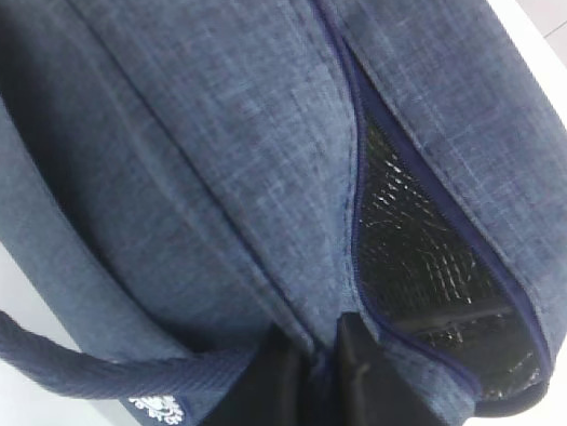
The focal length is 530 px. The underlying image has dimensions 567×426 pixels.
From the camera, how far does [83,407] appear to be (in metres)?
0.24

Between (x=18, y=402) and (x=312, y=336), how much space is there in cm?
18.5

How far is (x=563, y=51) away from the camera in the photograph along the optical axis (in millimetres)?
1070

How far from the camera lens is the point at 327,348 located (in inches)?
3.86

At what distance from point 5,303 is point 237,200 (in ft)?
0.63

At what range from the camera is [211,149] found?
0.299 feet

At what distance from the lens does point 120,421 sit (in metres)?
0.25

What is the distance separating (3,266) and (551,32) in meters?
1.12

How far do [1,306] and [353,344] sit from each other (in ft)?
0.65

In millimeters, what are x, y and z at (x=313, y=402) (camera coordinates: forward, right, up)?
(98, 6, -35)

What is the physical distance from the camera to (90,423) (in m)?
0.24

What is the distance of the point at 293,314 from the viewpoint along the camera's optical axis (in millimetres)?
95

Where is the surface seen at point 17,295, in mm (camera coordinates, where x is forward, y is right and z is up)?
(245, -118, -37)

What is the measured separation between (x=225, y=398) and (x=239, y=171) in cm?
3.7

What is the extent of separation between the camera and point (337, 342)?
0.327ft

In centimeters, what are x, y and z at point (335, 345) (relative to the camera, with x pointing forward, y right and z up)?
(9.9, 1.0, -2.5)

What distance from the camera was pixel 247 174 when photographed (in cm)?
9.2
